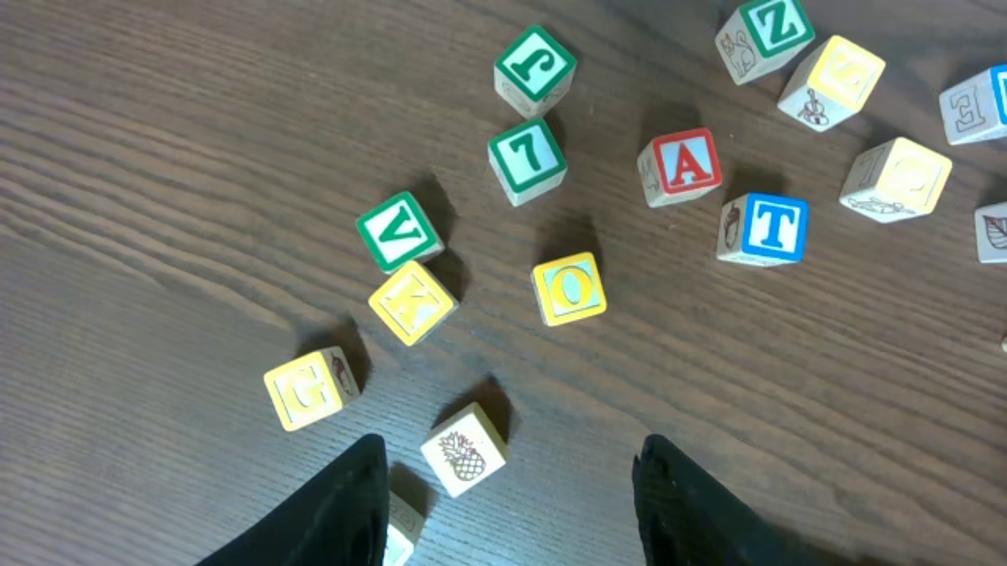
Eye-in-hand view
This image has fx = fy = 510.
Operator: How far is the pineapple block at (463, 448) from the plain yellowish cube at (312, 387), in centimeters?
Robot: 7.7 centimeters.
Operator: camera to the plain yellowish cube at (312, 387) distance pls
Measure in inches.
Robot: 9.4 inches.
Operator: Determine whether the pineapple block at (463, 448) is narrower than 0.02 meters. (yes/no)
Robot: No.
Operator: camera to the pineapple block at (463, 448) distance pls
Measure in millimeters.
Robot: 238 millimeters.
